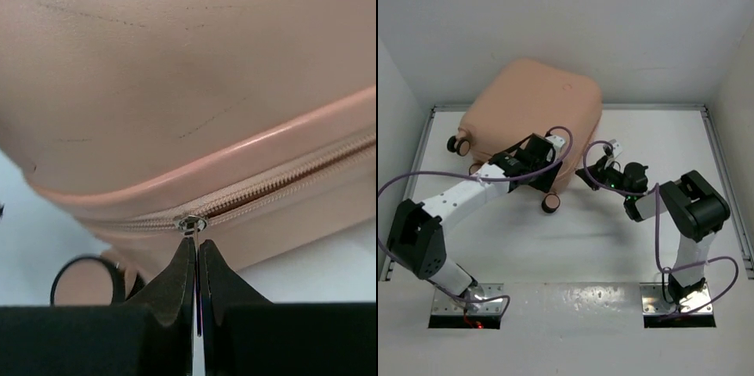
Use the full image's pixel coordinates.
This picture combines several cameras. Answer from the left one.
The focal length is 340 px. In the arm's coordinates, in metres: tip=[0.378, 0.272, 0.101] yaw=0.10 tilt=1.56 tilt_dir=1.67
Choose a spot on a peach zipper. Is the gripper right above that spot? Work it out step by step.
Peach zipper: at (311, 169)
Spot straight below the gripper: (255, 328)
Gap right in the image ≈ 0.055 m
Gap up in the image ≈ 0.029 m
Image right, in the arm's axes = (cos(yaw), sin(yaw)) = (cos(0.10), sin(0.10)) = (0.995, 0.100)
Image up, in the arm's axes = (-sin(yaw), cos(yaw)) = (-0.100, 0.995)
Move = gap right × image right + gap up × image up = 0.055 × (0.995, 0.100) + 0.029 × (-0.100, 0.995) = (0.052, 0.034) m
New position = tip + move = (0.378, 0.272) + (0.052, 0.034) = (0.430, 0.306) m
Distance to move = √(0.052² + 0.034²) = 0.062 m
Lined up (within 0.02 m)? 0.062 ≥ 0.02, so no
